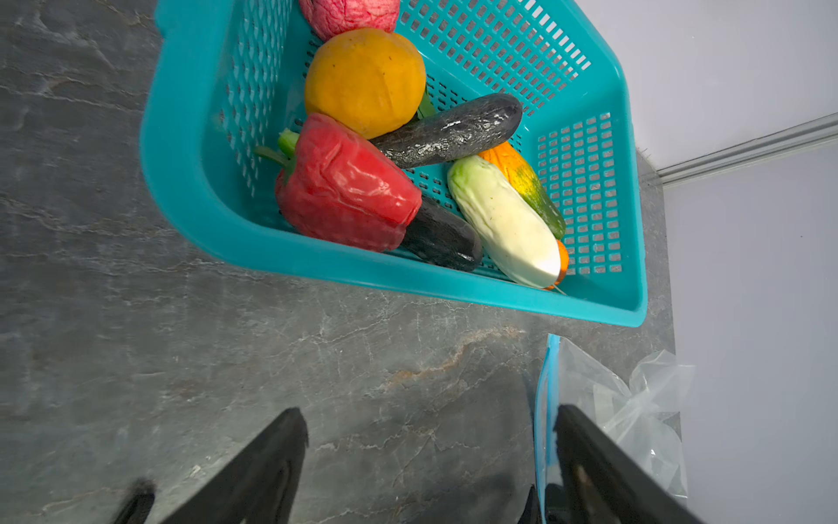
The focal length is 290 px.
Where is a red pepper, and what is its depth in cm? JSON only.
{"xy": [347, 199], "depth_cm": 14.5}
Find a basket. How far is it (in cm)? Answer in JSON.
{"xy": [225, 97], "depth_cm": 10.6}
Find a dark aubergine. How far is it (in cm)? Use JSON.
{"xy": [475, 126], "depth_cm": 23.5}
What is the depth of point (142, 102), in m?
0.161
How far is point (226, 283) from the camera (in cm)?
17.3
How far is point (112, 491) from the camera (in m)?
0.137
